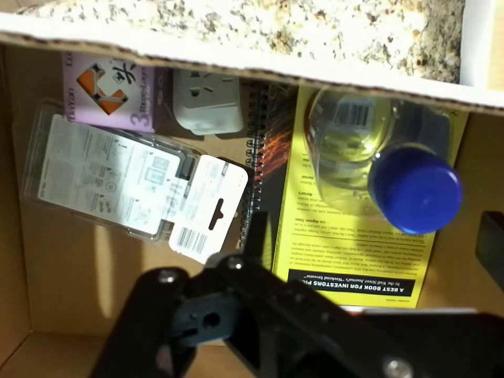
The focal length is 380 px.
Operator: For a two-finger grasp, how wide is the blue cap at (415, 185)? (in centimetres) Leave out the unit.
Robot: 3.5
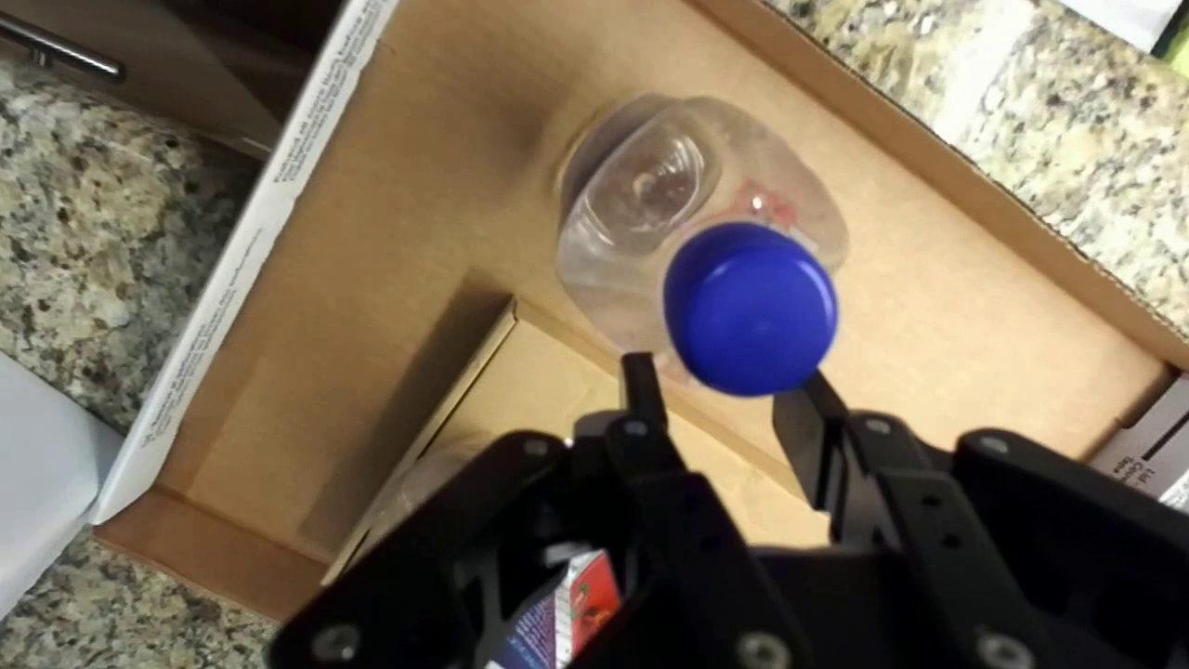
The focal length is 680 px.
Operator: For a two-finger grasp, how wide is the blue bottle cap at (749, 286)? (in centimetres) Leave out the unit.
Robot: 3.2
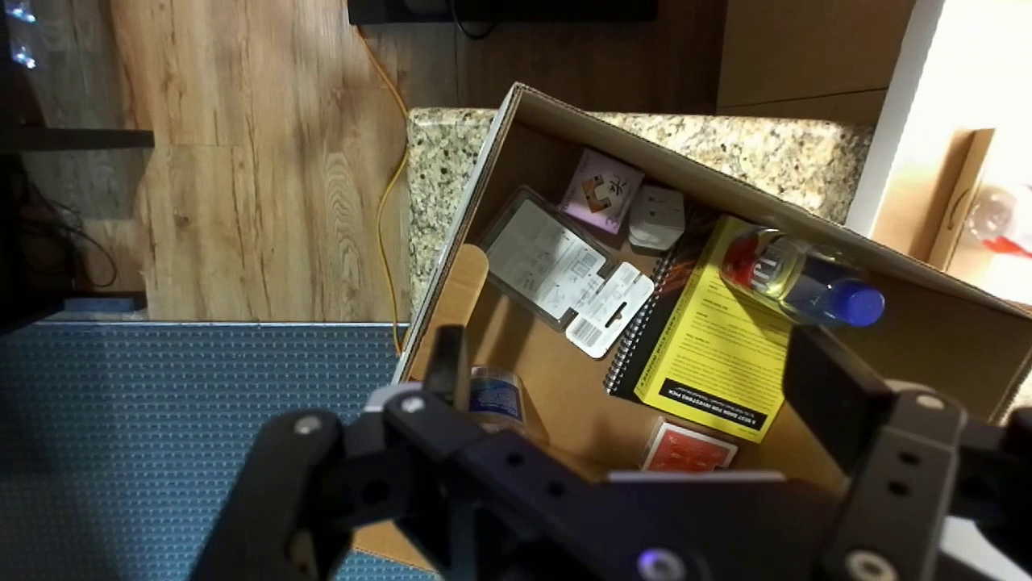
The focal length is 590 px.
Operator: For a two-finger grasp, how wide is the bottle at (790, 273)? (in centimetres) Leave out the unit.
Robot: 5.9
